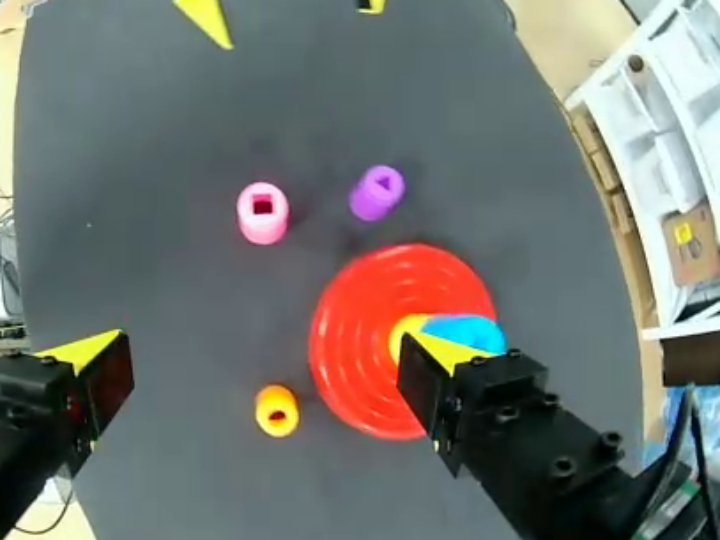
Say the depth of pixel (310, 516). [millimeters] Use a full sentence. Measured from the camera, pixel (310, 516) is 291 mm away.
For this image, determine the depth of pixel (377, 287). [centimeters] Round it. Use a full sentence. The camera sees pixel (377, 287) at a depth of 31 cm.
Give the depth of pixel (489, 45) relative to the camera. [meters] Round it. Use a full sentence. Looking through the camera, pixel (489, 45) is about 0.42 m away.
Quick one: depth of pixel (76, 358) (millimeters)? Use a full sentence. The camera sees pixel (76, 358) at a depth of 71 mm.
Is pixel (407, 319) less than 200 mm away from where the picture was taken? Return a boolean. False
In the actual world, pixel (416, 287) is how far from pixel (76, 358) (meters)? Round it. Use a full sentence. Going straight from pixel (416, 287) to pixel (76, 358) covers 0.27 m.
